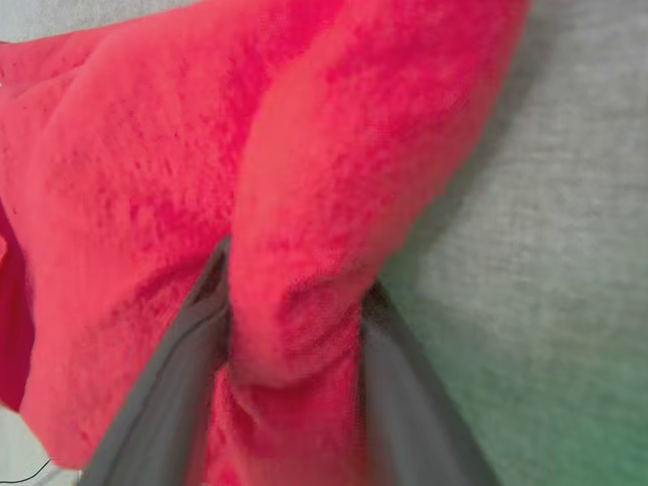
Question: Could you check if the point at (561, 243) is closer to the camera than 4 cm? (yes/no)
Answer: no

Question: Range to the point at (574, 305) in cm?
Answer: about 6.8 cm

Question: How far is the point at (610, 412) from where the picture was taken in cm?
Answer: about 6.7 cm

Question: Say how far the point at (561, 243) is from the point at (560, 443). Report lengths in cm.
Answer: about 3.4 cm

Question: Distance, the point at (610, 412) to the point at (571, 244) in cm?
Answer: about 2.7 cm

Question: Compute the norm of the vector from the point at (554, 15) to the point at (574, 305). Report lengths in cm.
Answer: about 4.6 cm

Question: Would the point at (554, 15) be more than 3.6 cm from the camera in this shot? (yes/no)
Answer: yes

